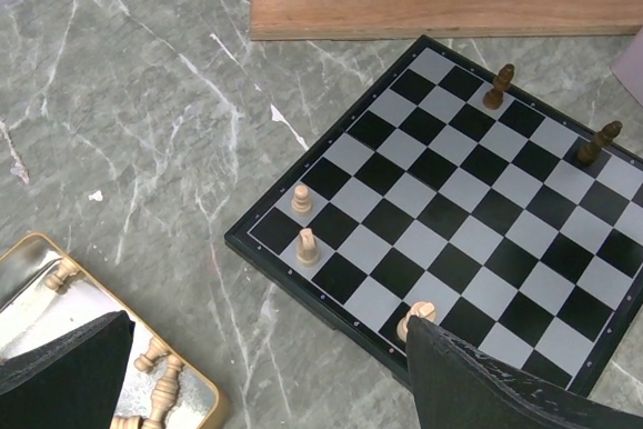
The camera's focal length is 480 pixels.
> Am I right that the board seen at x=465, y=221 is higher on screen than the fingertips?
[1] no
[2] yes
[2]
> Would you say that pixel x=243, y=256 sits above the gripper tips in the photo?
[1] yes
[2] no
[1]
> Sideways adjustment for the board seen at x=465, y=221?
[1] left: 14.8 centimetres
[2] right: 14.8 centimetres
[2]
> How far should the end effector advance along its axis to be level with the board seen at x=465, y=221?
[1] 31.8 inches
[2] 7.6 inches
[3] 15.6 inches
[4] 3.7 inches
[2]
